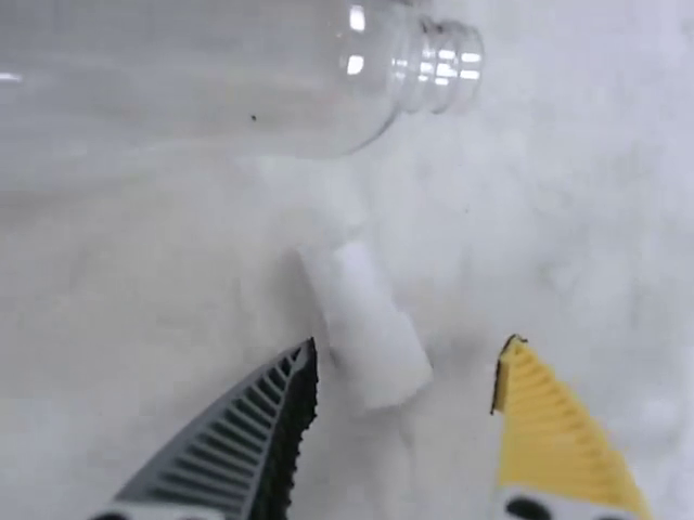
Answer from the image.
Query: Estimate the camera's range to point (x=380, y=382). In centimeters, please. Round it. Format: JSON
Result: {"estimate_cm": 15}
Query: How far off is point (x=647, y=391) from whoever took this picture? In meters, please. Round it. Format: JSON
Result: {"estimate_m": 0.18}
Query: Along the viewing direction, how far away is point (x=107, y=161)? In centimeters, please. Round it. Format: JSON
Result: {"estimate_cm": 12}
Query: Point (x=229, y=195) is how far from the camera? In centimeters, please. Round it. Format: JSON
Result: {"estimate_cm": 13}
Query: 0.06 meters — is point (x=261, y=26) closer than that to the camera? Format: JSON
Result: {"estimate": false}
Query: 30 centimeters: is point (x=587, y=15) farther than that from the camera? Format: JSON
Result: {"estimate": false}
